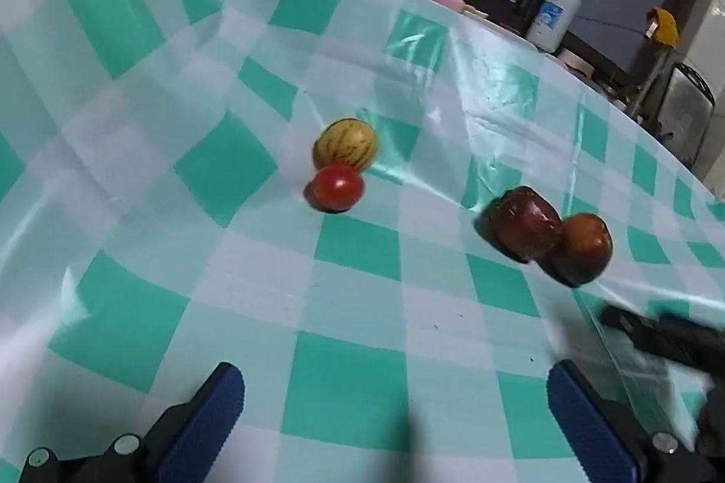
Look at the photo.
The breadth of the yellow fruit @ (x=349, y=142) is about 0.048 metres.
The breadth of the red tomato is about 0.036 metres.
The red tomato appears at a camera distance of 0.252 metres.
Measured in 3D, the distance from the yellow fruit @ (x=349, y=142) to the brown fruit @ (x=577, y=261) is 0.215 metres.
